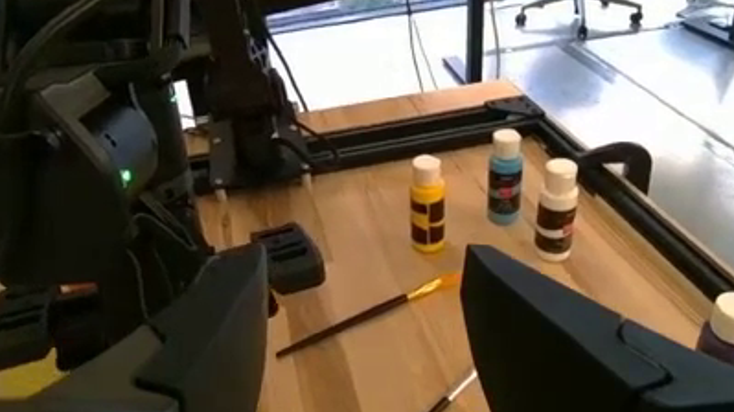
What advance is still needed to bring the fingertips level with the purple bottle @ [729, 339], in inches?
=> 8.6 in.
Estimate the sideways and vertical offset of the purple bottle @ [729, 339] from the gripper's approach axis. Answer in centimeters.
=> 25.3 cm to the right and 18.3 cm down.
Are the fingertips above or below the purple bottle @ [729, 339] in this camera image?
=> Above.
